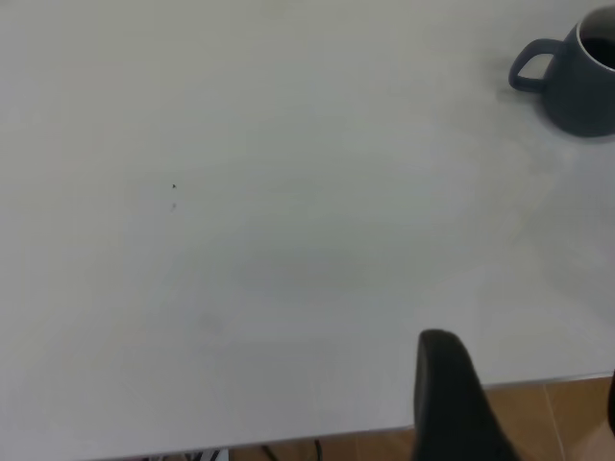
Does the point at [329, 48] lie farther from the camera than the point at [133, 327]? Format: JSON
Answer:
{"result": true}
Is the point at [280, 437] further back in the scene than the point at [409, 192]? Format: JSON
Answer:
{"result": false}
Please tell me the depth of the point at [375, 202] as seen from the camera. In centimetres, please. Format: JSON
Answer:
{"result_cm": 53.0}
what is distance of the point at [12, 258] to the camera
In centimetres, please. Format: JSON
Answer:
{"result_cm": 51.7}
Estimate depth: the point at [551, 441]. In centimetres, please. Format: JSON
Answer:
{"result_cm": 124.0}
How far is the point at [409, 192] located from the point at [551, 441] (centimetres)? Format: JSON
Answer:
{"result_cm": 94.0}
